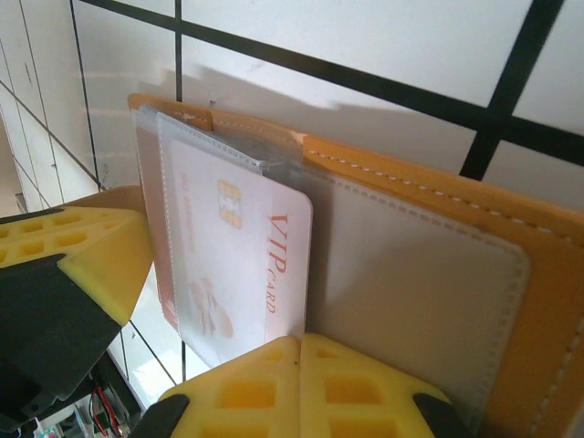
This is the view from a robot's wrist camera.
depth from camera for point (224, 127)
No need to be exact.
11 cm
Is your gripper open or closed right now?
The two yellow fingertips at the bottom of the view are touching, so the gripper looks closed.
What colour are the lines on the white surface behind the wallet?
Black
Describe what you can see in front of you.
An orange-brown wallet with clear plastic sleeves lies open against a white surface with black grid lines. A white card with orange lettering is in one of the sleeves. Yellow and black gripper fingers show at the bottom and left, and some red and black wires are in the lower left corner.
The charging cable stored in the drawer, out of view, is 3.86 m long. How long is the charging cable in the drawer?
The charging cable in the drawer is 3.86 m long.
How far from the camera would you say the white VIP card @ (236, 265) is? No need to be exact.
10 cm
Estimate how far from the lens point (498, 399) is. No need to be exact.
6 cm
how much further is point (72, 354) than point (337, 103) from the cam
No need to be exact.
5 cm
